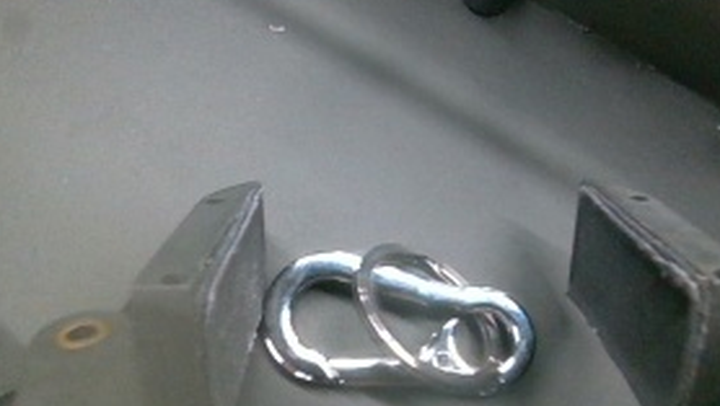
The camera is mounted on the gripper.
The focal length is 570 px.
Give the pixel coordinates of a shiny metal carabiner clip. (400, 321)
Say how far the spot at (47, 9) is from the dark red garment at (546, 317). I don't see a dark red garment.
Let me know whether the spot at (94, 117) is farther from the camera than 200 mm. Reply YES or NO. NO
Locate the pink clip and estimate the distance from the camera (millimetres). I can't see the pink clip here.
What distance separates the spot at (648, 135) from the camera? roughly 130 mm
